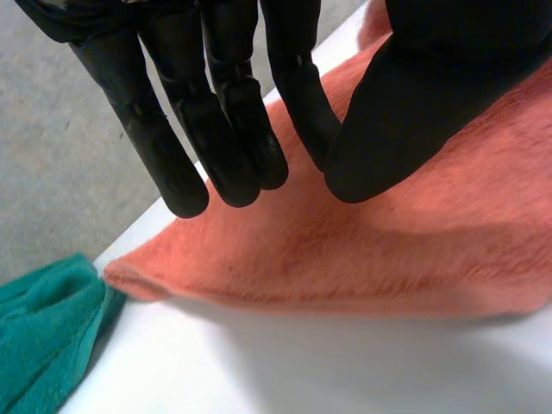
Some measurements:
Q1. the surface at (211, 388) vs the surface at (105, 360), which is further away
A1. surface at (105, 360)

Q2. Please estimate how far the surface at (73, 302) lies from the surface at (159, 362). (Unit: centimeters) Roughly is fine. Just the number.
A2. 12

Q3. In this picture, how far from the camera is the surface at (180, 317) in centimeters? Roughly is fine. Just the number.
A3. 20

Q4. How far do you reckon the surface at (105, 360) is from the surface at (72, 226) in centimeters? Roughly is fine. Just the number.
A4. 30

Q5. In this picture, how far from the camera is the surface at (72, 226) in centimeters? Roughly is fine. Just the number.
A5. 46

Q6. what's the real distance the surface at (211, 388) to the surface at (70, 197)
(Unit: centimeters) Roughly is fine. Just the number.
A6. 41

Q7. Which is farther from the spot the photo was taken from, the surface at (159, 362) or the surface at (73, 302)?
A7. surface at (73, 302)

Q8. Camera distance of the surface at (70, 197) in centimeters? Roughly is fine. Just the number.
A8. 46

